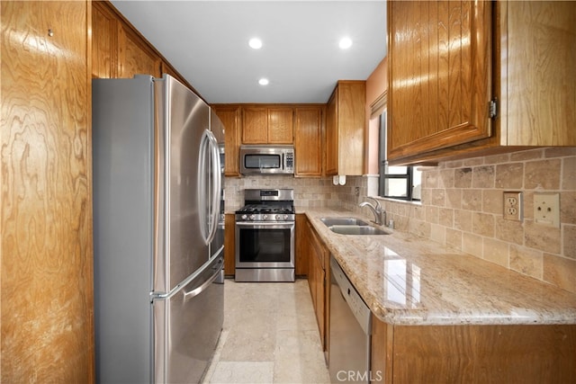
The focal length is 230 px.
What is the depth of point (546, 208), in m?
0.76
